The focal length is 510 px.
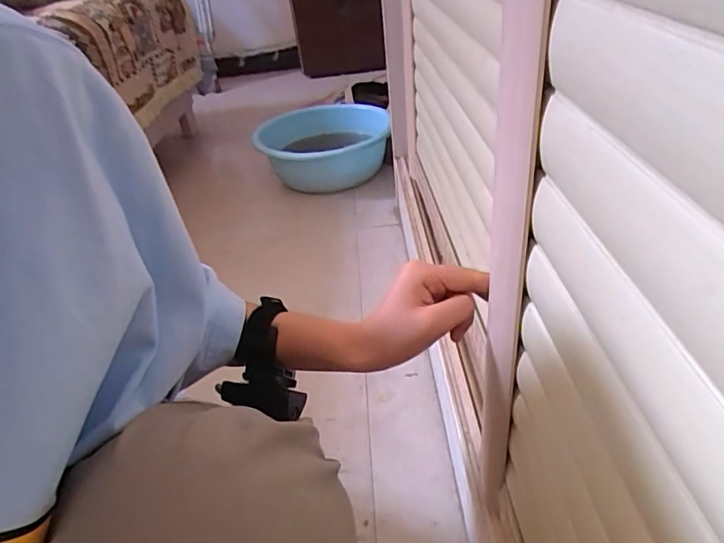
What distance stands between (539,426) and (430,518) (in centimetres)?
33.8

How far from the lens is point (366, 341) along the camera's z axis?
379 millimetres

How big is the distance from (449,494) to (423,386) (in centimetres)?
16.7

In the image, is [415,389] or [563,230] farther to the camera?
[415,389]

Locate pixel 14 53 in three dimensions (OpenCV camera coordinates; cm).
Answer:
(-13.0, -8.1, 19.1)

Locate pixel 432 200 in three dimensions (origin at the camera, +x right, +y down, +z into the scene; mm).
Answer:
(125, -125, 898)

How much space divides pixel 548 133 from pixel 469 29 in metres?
0.301

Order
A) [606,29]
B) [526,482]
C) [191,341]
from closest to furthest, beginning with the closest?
[606,29]
[191,341]
[526,482]

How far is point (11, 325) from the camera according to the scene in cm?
20.2

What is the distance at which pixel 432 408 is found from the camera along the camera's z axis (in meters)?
0.728

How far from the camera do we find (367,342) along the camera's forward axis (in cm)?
37.8

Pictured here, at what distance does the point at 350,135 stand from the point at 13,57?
1327 millimetres

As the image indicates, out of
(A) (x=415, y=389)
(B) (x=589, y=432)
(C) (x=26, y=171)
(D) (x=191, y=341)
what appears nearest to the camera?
(C) (x=26, y=171)

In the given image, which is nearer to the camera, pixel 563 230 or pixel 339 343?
pixel 563 230

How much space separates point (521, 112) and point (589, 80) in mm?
229

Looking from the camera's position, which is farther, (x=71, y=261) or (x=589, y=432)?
(x=589, y=432)

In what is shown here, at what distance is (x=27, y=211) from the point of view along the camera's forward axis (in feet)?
0.669

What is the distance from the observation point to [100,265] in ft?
0.731

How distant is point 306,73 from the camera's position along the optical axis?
2238 millimetres

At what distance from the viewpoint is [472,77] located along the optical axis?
19.52 inches

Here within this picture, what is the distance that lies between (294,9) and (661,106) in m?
2.232

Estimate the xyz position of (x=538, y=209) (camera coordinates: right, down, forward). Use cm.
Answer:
(9.4, -3.3, 27.2)

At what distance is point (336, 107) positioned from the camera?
1.468 meters
